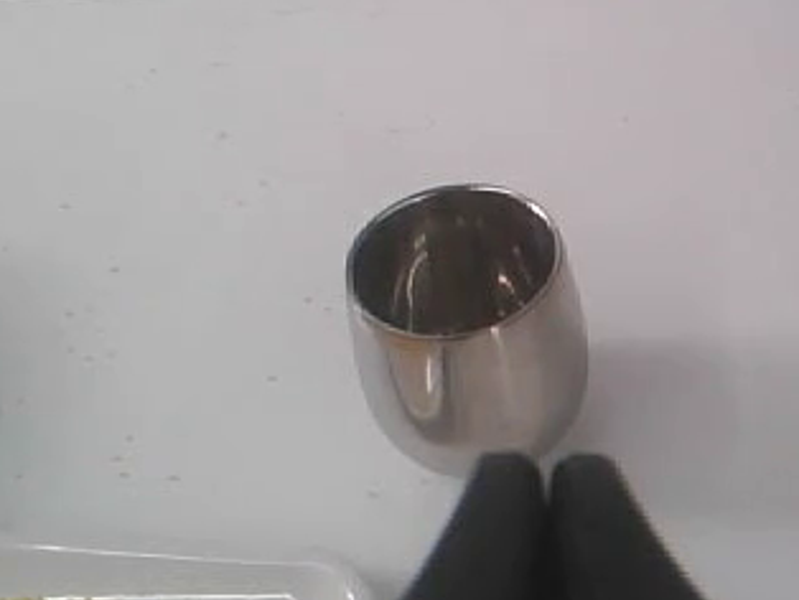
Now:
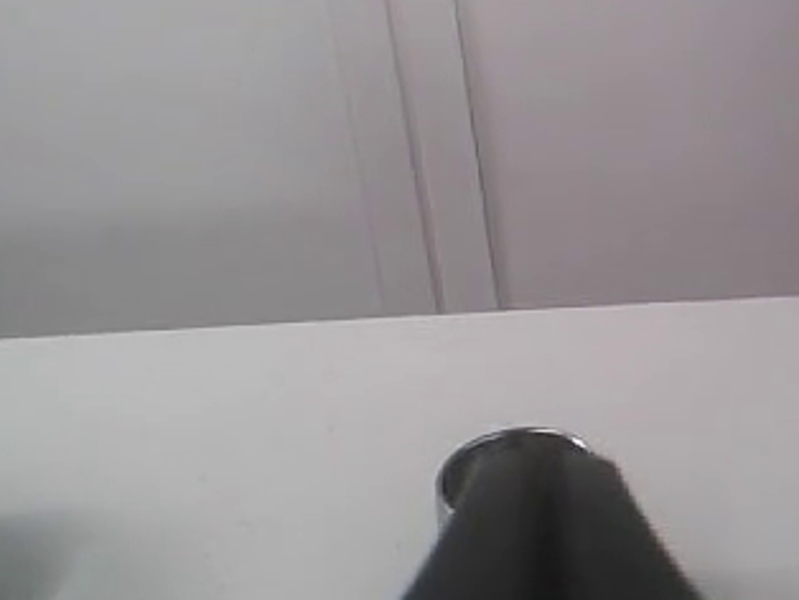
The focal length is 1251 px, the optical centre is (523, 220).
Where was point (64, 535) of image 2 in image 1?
out of view
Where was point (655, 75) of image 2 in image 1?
out of view
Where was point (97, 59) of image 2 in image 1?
out of view
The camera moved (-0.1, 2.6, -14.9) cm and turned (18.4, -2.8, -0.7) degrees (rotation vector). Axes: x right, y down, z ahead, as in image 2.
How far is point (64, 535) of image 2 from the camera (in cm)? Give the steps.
Match in image 1: out of view, so can't triangulate
Depth by eye ≈ 64.0 cm
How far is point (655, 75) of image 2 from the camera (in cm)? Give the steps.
Match in image 1: out of view, so can't triangulate
Depth by eye ≈ 121.9 cm
